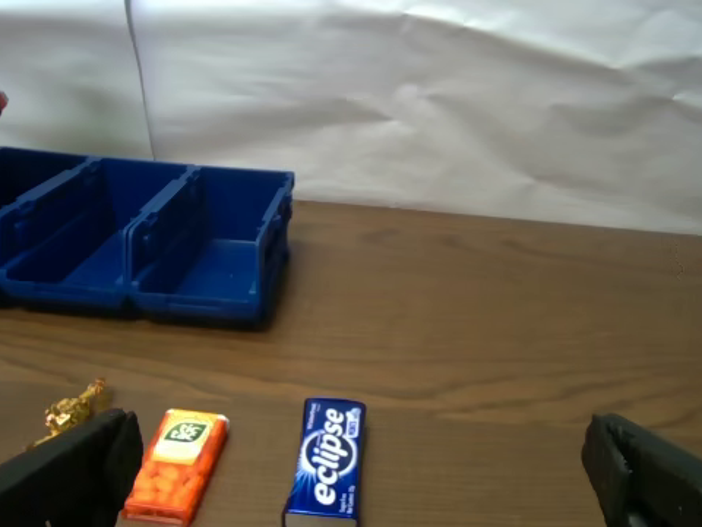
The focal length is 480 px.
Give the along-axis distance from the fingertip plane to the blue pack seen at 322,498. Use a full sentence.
The blue pack seen at 322,498 lies ahead of the gripper tips, along the gripper axis, by 8.5cm.
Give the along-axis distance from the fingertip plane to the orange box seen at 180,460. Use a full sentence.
The orange box seen at 180,460 lies ahead of the gripper tips, along the gripper axis, by 10.3cm.
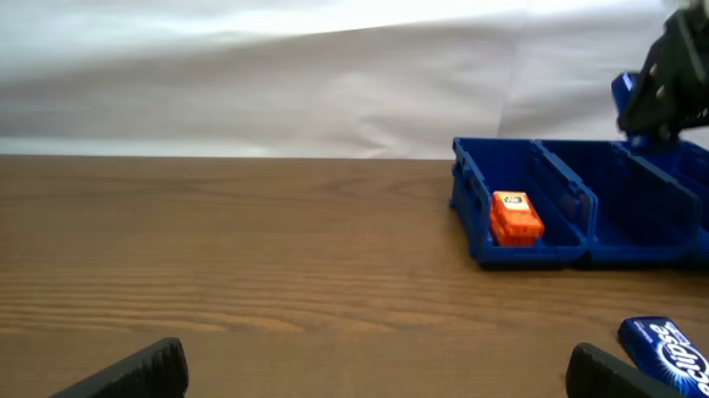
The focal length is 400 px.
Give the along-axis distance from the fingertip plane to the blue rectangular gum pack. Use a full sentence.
The blue rectangular gum pack lies ahead of the gripper tips, along the gripper axis, by 14.6cm.
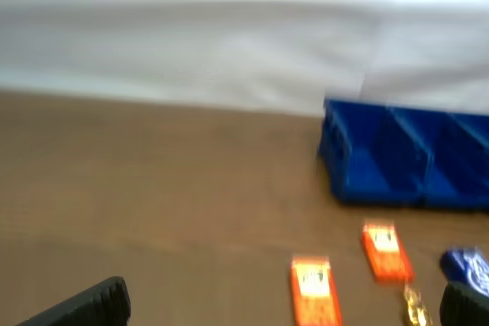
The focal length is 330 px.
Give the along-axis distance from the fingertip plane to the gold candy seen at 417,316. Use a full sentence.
The gold candy seen at 417,316 lies ahead of the gripper tips, along the gripper axis, by 13.6cm.
